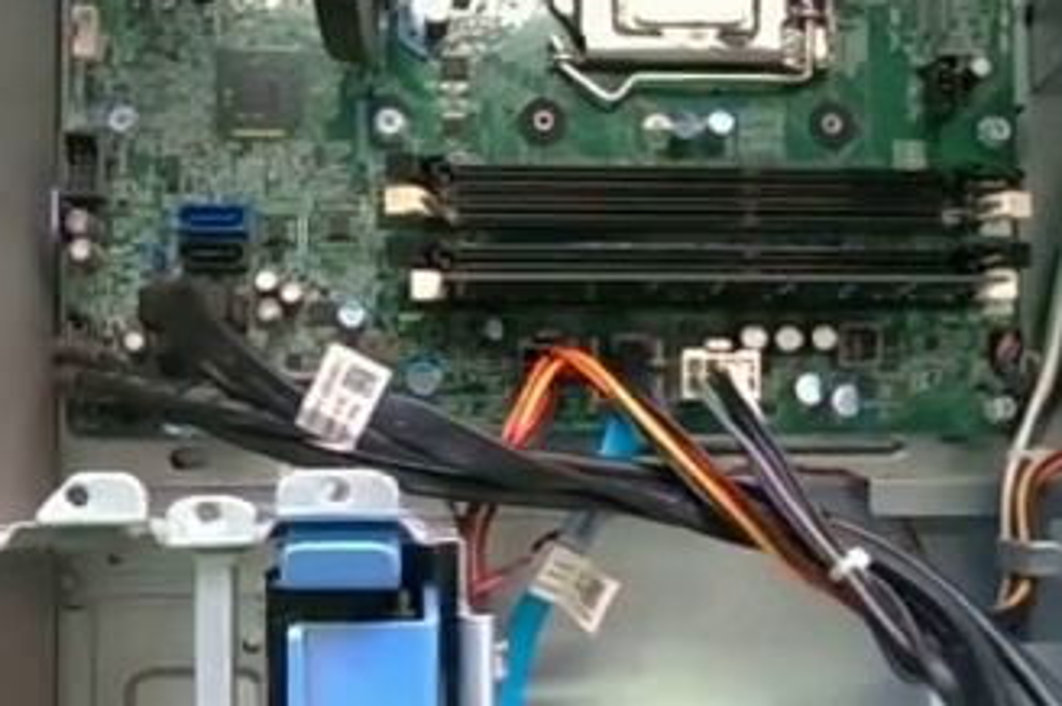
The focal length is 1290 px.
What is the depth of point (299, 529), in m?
0.182
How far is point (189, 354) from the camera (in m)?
0.269
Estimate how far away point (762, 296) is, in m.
0.318
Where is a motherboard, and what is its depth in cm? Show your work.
Pixel: (519, 14)
Edges: (66, 58), (1015, 58)
Size in pixels = 1015 − 66 = 949 px
Real size ≈ 24.3 cm
Depth = focal length × real size / size in pixels = 1290 × 24.3 / 949 = 33.0 cm
